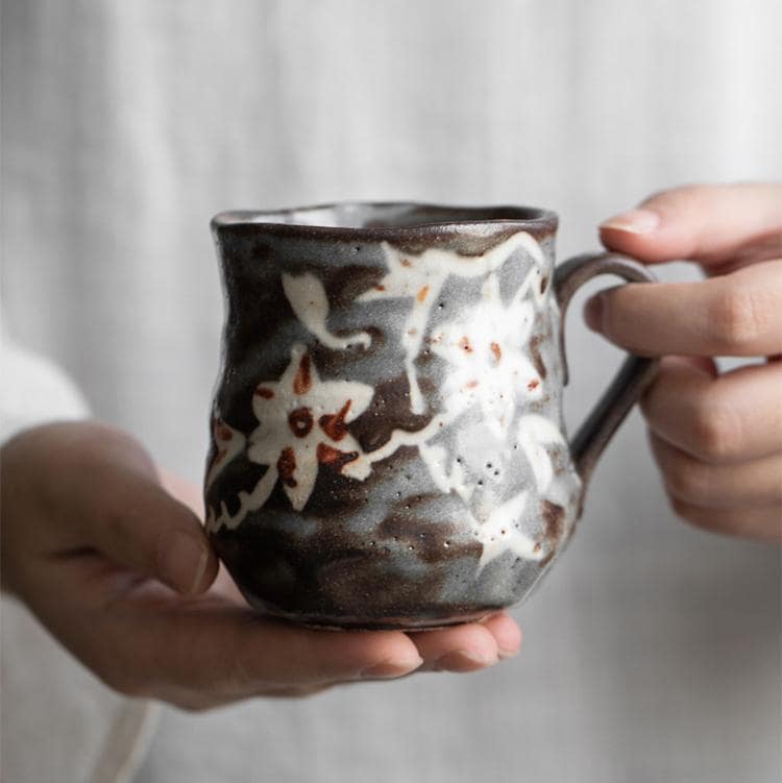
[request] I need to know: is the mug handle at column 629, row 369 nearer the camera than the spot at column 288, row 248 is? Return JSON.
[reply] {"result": false}
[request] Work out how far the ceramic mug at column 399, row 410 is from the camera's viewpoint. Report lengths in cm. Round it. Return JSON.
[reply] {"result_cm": 40}
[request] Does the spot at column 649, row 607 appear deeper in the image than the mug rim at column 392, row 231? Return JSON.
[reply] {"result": true}
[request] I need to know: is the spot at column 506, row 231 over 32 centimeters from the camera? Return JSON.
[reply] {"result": true}
